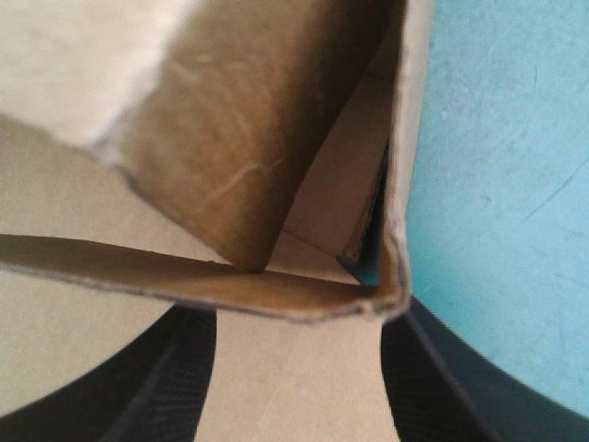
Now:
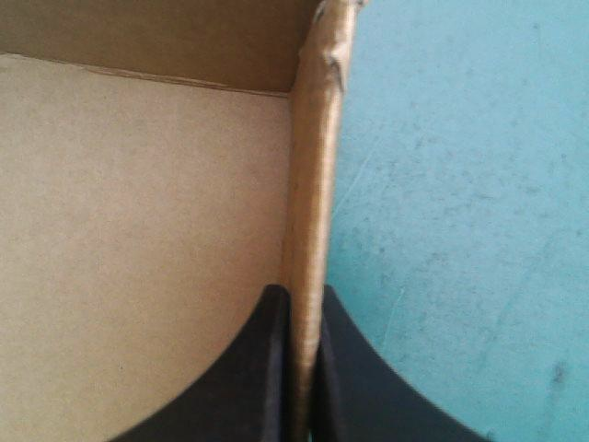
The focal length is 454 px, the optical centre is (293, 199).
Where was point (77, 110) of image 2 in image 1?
out of view
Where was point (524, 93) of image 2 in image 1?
out of view
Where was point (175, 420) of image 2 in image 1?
on the gripper
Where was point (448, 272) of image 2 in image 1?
out of view
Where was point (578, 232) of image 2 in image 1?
out of view
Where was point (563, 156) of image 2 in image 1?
out of view
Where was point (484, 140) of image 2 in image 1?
out of view
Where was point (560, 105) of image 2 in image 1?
out of view
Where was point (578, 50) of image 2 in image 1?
out of view
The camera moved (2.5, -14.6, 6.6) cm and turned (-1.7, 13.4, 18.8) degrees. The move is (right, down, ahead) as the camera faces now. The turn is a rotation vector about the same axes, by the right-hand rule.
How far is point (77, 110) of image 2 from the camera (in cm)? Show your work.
Match in image 1: out of view, so can't triangulate
Depth ≈ 16.1 cm
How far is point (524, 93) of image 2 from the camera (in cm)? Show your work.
Match in image 1: out of view, so can't triangulate
Depth ≈ 18.2 cm
